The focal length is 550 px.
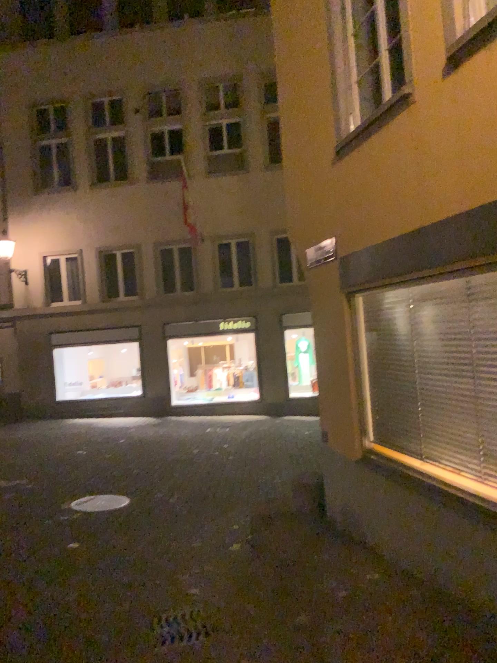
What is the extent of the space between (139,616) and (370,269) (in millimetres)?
3059

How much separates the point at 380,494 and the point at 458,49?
10.3ft

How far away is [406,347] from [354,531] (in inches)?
67.5

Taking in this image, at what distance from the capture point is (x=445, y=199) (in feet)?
11.0

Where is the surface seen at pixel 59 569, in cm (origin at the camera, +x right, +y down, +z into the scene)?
(-160, 209, 469)

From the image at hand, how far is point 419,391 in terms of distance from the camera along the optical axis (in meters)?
4.15

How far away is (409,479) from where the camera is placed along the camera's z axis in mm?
4160

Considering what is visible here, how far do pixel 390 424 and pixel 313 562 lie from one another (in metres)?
1.29

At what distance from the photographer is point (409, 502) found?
3.99 meters

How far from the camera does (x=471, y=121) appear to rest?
3084mm

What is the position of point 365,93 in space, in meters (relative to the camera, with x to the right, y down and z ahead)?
(0.96, -1.88, 4.48)

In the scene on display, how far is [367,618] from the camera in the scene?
3.49m

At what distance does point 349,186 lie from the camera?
4551 millimetres

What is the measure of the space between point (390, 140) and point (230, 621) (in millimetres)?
3468

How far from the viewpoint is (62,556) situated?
195 inches

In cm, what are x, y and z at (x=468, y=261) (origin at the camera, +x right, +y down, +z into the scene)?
(127, -36, 316)

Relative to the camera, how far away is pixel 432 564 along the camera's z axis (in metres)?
3.70
